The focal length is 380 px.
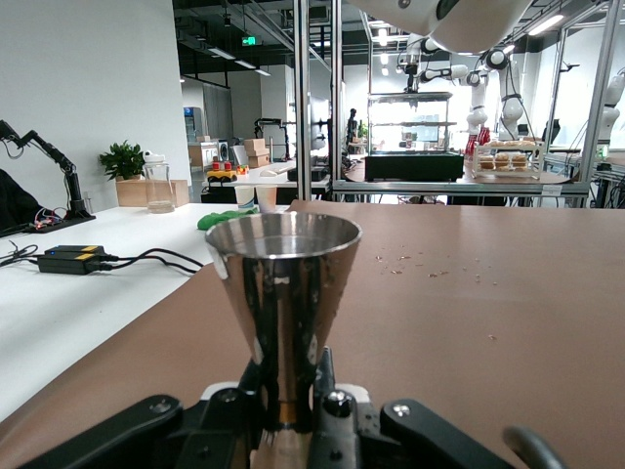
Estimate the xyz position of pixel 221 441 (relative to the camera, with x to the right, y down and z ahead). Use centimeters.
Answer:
(-2.3, 4.9, 9.0)

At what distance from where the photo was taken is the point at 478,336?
0.468 m

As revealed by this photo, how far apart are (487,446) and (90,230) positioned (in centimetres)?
110.8

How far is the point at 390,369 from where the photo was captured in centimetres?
40.7

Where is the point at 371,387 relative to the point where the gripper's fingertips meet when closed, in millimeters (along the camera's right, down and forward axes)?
(67, 87, 214)

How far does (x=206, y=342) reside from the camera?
0.465 m

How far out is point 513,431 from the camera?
1.048ft

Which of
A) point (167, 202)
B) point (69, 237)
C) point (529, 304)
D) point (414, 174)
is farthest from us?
point (414, 174)

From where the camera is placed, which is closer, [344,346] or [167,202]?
[344,346]

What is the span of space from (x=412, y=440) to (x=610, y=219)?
1.242 meters

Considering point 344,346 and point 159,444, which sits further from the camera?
point 344,346

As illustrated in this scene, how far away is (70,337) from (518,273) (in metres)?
0.711

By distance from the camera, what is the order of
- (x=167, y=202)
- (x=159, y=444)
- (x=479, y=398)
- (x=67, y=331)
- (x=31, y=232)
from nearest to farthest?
(x=159, y=444) < (x=479, y=398) < (x=67, y=331) < (x=31, y=232) < (x=167, y=202)

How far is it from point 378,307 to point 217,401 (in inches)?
17.88

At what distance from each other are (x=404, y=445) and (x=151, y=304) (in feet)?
1.889

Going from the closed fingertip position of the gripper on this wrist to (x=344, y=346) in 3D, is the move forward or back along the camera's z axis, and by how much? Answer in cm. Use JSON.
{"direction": "forward", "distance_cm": 28.9}

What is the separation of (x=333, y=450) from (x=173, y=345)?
42.0cm

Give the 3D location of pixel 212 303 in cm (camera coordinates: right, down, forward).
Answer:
(-15.6, 9.8, 57.4)

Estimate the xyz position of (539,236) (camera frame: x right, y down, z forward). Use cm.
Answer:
(53.0, -0.4, 88.8)

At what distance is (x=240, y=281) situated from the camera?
10.5 cm

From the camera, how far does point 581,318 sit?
0.507 meters

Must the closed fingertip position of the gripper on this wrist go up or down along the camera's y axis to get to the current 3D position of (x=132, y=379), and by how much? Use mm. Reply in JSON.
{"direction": "down", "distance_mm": 86}

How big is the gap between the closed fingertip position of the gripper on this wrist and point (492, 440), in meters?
0.239

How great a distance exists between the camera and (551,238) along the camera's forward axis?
0.868 m

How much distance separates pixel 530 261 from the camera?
72.5 centimetres

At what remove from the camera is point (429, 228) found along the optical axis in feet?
3.247

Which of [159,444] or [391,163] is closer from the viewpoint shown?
[159,444]
